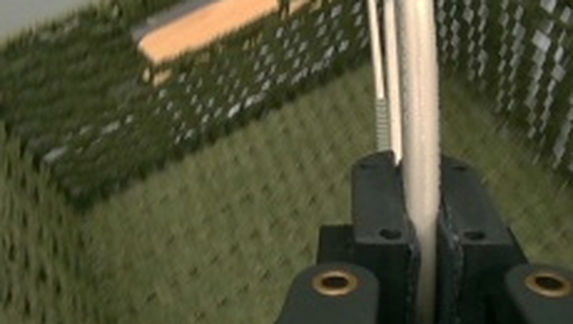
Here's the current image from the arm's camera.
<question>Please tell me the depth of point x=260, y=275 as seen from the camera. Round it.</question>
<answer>~0.30 metres.</answer>
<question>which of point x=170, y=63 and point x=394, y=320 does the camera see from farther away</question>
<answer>Point x=170, y=63.</answer>
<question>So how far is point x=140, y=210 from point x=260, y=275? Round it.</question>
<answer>~0.09 metres.</answer>
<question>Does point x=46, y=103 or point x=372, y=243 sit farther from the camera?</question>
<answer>Point x=46, y=103.</answer>
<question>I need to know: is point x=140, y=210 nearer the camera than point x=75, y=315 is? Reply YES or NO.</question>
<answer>NO.</answer>
